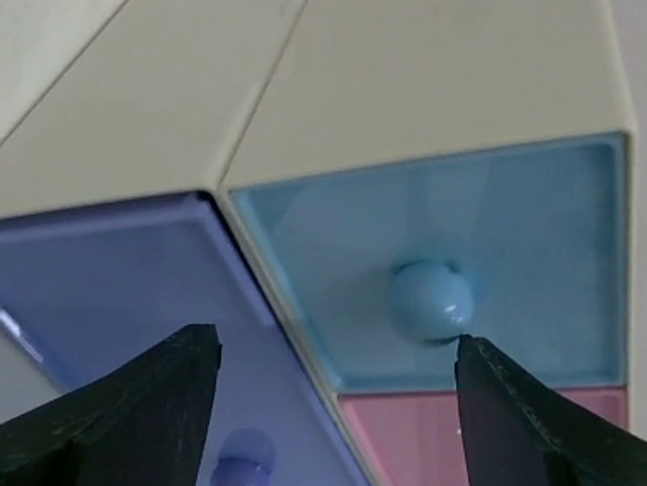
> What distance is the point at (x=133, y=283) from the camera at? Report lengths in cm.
Approx. 15.6 cm
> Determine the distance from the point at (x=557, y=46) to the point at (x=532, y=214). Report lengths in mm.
Approx. 39 mm
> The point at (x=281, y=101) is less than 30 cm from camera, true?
Yes
